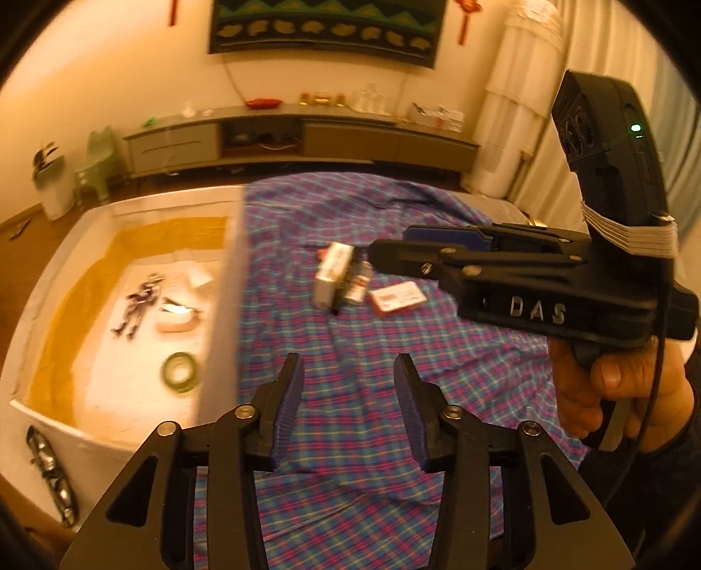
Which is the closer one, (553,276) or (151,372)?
(553,276)

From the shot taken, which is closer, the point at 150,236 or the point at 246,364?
the point at 246,364

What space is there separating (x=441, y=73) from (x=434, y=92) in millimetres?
170

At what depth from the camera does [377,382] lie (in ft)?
0.947

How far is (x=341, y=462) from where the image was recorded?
0.207 meters

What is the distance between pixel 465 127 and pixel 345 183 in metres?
1.836

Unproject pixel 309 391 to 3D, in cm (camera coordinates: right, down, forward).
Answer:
(-3.9, 10.7, 27.2)

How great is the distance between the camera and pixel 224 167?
154.4 cm

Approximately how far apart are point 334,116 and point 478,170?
3.535ft

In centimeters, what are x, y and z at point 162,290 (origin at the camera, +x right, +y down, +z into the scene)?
(-26.6, 0.0, 32.7)

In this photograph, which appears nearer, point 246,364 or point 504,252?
point 504,252

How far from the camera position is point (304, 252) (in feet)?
1.340

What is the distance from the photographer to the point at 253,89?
1.305 meters

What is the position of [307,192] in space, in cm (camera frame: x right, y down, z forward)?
(-8.1, -20.3, 53.0)

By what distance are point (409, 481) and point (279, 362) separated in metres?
0.183

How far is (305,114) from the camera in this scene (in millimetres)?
1245

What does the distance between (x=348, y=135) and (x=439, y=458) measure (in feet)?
5.215

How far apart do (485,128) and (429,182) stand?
1.999ft

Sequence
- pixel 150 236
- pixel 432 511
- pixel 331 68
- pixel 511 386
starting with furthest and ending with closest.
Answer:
pixel 331 68 → pixel 150 236 → pixel 511 386 → pixel 432 511

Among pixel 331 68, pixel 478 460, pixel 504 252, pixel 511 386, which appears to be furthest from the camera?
pixel 331 68

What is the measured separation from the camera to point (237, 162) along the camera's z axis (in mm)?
1362

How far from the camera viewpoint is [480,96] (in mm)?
1498

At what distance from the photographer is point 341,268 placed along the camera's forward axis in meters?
0.328
